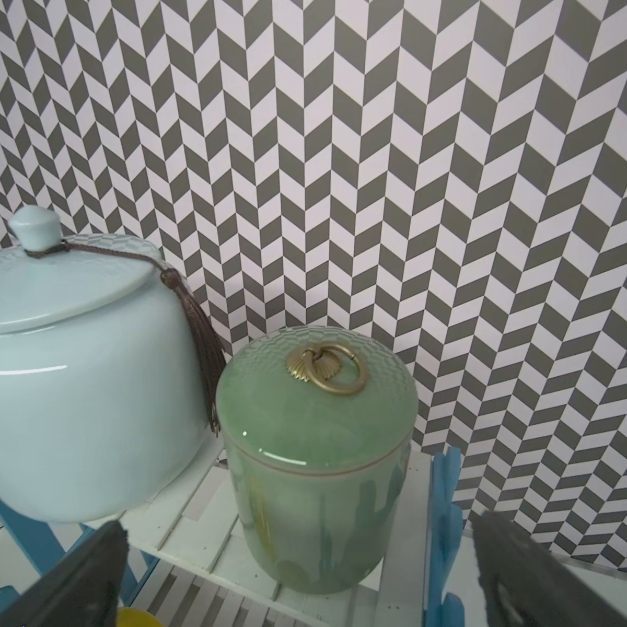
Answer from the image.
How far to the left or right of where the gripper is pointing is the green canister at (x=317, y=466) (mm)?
Estimate: 8 millimetres right.
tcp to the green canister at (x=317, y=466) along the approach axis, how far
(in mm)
21 millimetres from the fingertips.
